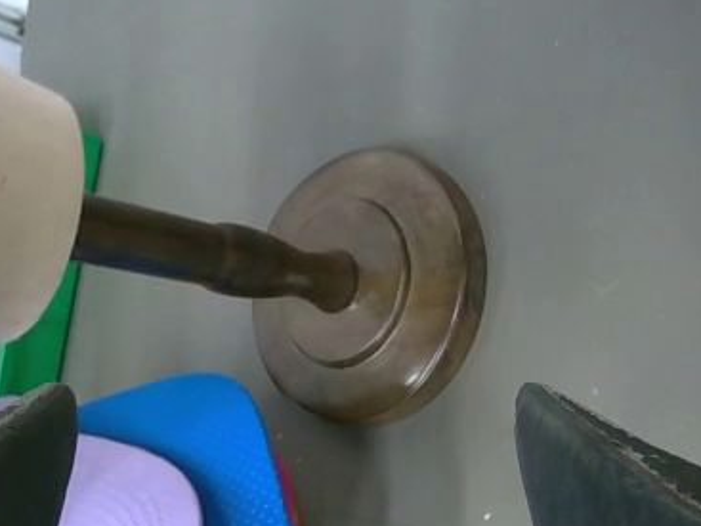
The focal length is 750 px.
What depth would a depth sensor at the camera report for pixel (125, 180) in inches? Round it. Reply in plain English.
About 25 inches from the camera.

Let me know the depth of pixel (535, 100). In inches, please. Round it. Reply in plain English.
Approximately 15 inches.

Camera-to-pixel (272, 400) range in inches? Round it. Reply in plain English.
18 inches.

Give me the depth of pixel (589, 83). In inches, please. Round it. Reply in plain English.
It's about 14 inches away.

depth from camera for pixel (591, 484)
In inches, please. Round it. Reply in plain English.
That's 4 inches.

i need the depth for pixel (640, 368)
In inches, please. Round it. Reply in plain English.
Pixel (640, 368) sits about 12 inches away.

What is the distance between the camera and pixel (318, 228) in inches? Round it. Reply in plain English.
It's 17 inches away.

